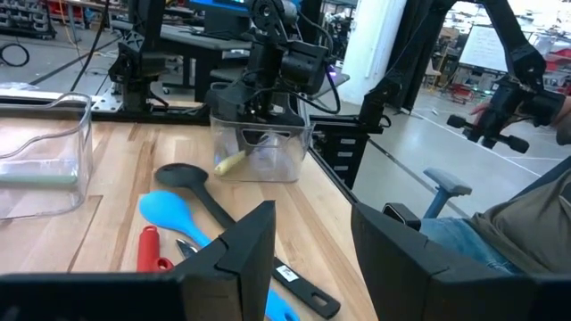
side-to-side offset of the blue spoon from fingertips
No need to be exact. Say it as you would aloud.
one hundred seventy-six millimetres to the left
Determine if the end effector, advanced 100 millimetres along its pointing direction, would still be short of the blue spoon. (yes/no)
yes
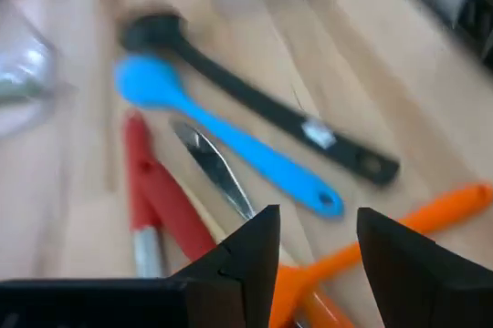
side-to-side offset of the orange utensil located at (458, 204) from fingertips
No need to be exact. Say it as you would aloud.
ninety-seven millimetres to the right
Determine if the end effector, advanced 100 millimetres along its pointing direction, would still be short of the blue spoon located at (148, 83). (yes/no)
yes
